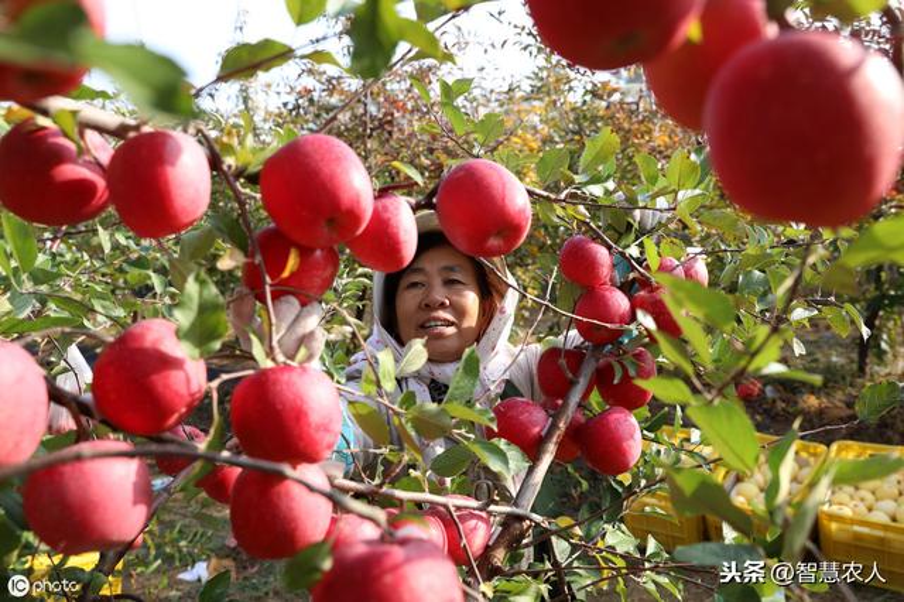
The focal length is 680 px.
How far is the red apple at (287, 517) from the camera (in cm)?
51.3
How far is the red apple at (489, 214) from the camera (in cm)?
69.8
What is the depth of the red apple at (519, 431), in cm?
106.5
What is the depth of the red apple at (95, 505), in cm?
48.5
